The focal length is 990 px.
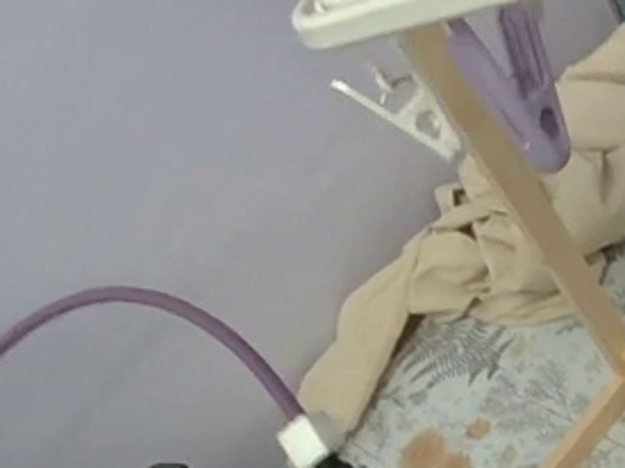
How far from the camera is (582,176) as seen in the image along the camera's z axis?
0.788 meters

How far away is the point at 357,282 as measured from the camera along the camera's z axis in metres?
0.950

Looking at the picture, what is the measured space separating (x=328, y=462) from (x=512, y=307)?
0.497 m

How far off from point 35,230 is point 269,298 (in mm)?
211

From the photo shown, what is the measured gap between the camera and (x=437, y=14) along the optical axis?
0.311 m

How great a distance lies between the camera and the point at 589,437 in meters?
0.709

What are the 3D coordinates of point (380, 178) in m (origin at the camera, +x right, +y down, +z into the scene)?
(0.066, -0.050, 0.930)

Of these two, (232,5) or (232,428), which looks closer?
(232,5)

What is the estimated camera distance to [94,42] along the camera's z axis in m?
0.788

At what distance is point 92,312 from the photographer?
0.842 metres

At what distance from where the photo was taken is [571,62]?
3.284 feet

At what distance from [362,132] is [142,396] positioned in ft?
0.998

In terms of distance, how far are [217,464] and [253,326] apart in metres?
0.139

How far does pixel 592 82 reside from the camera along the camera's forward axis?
889 millimetres

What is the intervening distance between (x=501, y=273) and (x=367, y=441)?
19.4 centimetres

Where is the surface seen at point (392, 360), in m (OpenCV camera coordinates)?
(0.076, 0.118, 0.918)

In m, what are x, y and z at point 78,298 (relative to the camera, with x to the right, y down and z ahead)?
(-0.184, 0.054, 0.828)

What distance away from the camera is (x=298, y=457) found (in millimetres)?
380

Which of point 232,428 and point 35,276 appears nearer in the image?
point 35,276

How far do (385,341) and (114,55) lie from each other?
1.080ft
